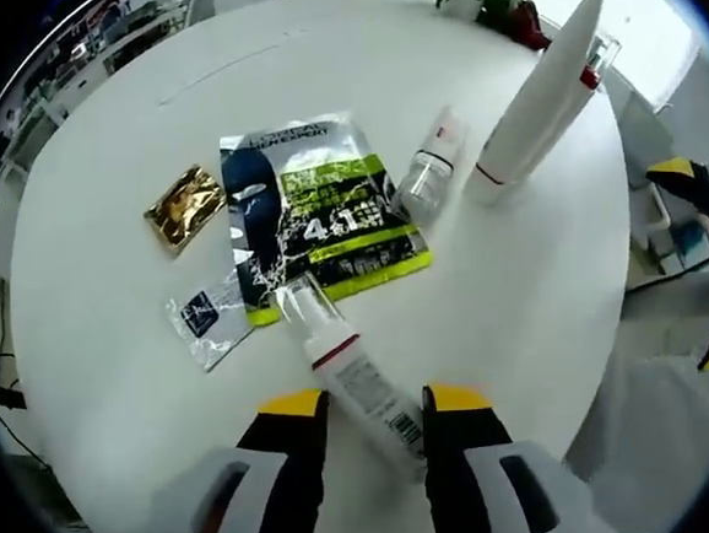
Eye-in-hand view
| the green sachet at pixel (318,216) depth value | 16.4 centimeters. |
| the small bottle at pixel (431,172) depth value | 15.5 centimeters. |
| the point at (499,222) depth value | 17.6 centimeters. |
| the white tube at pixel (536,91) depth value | 8.2 centimeters. |
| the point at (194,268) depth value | 15.0 centimeters. |
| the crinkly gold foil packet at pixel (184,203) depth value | 16.6 centimeters. |
